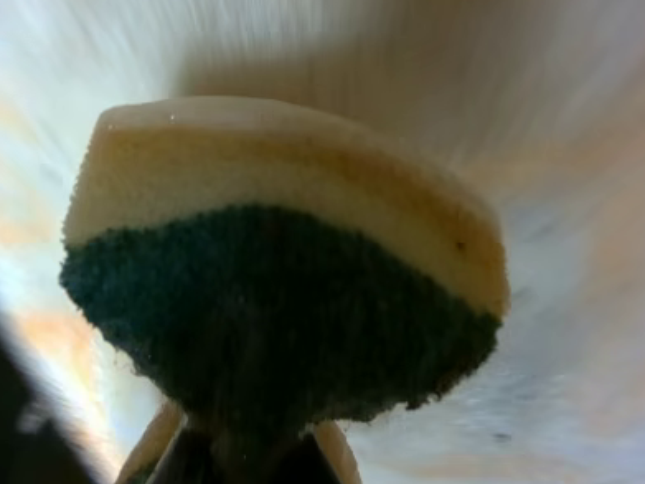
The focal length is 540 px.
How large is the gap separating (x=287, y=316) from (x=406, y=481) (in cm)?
10.3

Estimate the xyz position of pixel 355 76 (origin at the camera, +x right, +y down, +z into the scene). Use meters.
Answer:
(0.006, -0.032, 0.103)

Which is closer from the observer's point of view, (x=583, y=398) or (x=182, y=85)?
(x=182, y=85)

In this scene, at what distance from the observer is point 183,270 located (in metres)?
0.074

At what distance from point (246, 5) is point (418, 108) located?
38 mm

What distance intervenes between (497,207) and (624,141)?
25mm

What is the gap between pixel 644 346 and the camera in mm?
133

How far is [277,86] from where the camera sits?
0.340 ft

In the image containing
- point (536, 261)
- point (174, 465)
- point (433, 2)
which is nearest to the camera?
point (174, 465)

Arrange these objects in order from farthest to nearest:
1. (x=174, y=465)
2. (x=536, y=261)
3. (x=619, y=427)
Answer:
(x=619, y=427) > (x=536, y=261) > (x=174, y=465)

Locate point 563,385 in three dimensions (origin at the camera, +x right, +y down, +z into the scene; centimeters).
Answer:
(5.7, 3.4, 13.9)

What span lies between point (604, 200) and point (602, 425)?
0.202 ft

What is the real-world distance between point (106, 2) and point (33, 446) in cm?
12.1

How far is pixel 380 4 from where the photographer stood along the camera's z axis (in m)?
0.097

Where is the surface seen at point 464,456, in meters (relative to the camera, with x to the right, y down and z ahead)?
(0.037, 0.057, 0.151)

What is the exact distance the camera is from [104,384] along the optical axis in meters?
0.138

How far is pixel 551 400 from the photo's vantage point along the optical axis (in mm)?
141

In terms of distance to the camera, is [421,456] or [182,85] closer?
[182,85]

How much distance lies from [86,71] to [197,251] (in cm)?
5.5

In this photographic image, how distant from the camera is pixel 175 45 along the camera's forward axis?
0.100m

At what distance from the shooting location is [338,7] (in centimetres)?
9.7

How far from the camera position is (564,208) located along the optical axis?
0.382 ft

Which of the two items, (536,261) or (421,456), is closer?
(536,261)
